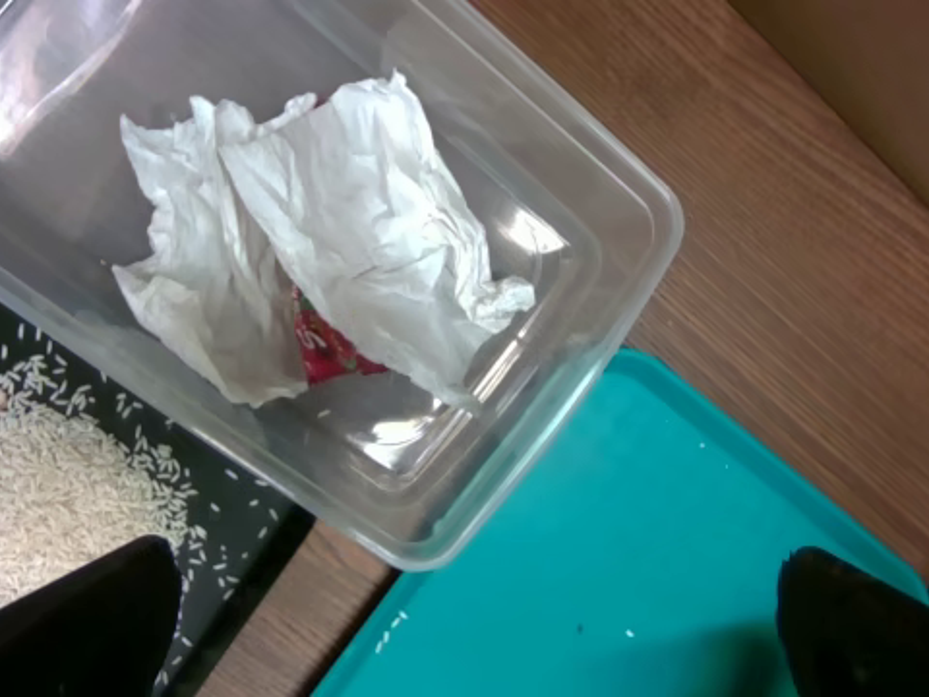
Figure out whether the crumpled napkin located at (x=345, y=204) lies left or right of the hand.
left
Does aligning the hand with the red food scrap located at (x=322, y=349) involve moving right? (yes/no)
No.
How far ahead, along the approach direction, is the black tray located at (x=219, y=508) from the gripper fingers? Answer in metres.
0.182
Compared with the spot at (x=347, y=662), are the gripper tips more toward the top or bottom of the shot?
Top.
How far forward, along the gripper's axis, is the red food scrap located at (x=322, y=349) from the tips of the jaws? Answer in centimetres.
17.6
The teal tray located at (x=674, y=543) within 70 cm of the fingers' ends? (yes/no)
Yes.
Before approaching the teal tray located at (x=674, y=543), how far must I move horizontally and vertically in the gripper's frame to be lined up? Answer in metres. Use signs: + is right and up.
(0.112, -0.192)
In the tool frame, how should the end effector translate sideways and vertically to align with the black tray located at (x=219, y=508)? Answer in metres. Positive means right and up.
(-0.136, -0.141)
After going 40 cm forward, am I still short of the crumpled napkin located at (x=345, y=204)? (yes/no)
No.
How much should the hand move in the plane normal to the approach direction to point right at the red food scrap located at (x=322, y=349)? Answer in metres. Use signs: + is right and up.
(-0.071, -0.048)
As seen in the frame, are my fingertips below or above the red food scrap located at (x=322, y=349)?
Below.
